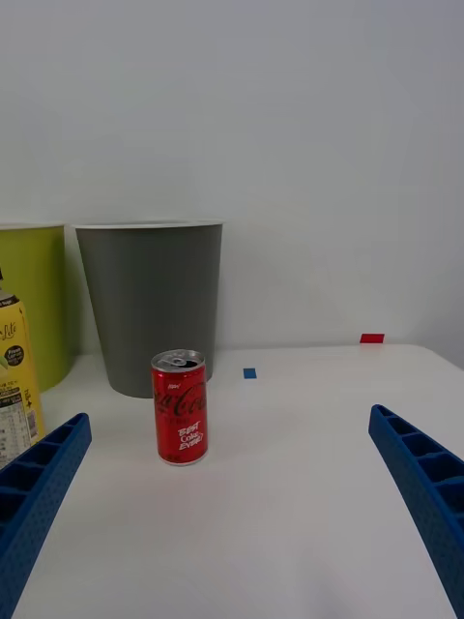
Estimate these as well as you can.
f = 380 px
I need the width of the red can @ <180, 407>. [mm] about 50mm
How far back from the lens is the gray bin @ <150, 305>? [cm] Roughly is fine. about 47cm
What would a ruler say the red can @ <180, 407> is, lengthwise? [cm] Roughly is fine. about 11cm
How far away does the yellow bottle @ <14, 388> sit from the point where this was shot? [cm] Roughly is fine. about 36cm
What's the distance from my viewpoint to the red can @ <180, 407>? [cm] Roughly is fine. about 36cm
